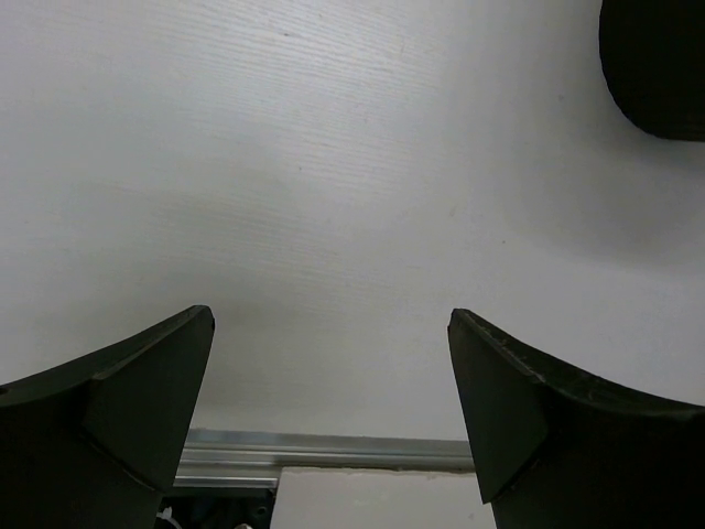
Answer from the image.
From the camera's point of view, is the surface at x=585, y=163 or the surface at x=456, y=319 farther away?
The surface at x=585, y=163
Ranking the surface at x=408, y=475 and the surface at x=252, y=187 by distance from the camera, which comes out farther?
The surface at x=408, y=475
If I'm looking through this camera, how far away is the surface at x=606, y=155?
0.350 m
Which is nearer in depth, the surface at x=516, y=378 or the surface at x=463, y=387?
The surface at x=516, y=378
For the log: distance between the surface at x=408, y=475 and the surface at x=252, y=187?
0.283 m
